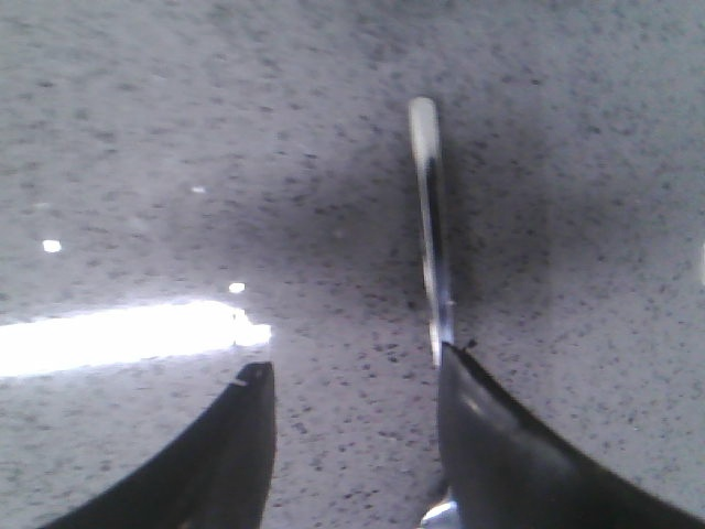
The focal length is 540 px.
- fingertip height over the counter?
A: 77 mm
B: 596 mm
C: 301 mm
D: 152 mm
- A
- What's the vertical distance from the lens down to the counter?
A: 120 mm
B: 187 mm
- B
